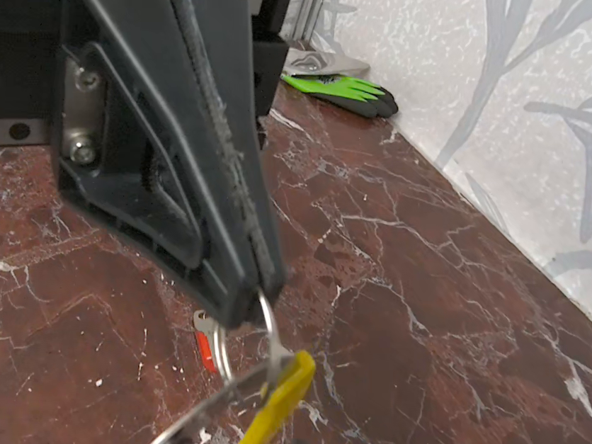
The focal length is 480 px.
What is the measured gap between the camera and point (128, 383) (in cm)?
36.5

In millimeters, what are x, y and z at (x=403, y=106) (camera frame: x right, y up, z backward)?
(171, 180, -806)

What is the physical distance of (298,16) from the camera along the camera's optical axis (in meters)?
0.930

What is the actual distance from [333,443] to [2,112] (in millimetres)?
344

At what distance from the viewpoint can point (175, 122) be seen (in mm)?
92

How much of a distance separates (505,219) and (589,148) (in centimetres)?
13.5

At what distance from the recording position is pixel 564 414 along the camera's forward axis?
490 millimetres

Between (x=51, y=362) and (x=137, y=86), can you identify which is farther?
(x=51, y=362)

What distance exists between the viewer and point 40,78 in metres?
0.124

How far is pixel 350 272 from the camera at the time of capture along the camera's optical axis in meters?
0.525

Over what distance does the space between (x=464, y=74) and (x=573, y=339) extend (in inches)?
13.91

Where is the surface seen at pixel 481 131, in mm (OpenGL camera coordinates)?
(254, 122, -707)

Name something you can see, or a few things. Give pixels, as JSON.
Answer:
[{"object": "red-orange head cover", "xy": [206, 355]}]

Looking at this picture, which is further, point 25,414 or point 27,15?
point 25,414

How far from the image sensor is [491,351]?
0.514 metres

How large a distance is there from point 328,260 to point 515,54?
37.2 cm

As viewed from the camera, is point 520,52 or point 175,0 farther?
point 520,52

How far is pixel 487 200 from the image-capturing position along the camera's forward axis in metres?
0.709
